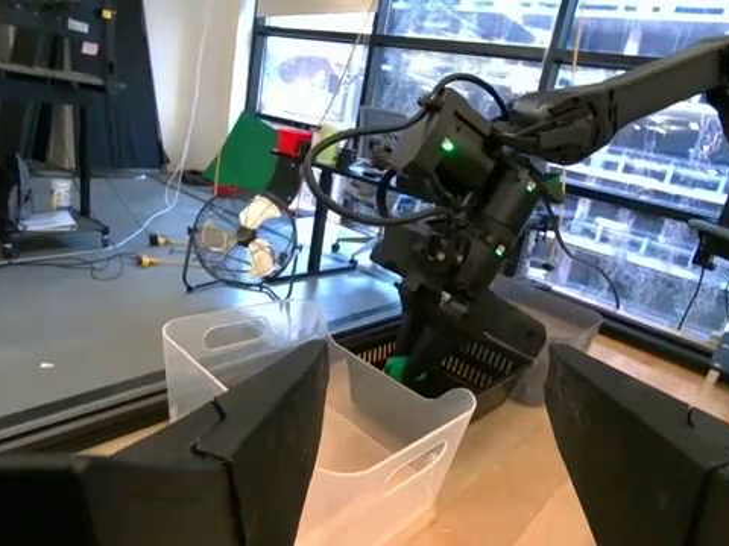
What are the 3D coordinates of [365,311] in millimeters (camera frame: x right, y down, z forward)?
(8, 220, 2790)

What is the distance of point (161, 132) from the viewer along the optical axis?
4.58 metres

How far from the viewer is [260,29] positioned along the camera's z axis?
4.48 metres

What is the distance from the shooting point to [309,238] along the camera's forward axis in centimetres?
354.8

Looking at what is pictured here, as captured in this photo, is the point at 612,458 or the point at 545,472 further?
the point at 545,472

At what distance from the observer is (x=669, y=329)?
2.446 feet

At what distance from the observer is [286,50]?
4.34m

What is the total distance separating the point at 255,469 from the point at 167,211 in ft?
13.60

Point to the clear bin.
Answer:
(353, 410)

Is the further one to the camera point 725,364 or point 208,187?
point 208,187

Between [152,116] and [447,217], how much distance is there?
468.9 cm

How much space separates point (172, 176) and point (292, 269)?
2.24 meters

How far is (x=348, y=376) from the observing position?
16.67 inches

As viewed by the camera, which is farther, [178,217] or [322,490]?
[178,217]

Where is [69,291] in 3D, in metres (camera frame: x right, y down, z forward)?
(-1.395, 0.091, 2.382)

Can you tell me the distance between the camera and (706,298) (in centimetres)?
280.1

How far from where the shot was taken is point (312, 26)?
13.757ft

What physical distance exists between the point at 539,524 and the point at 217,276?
2542 mm
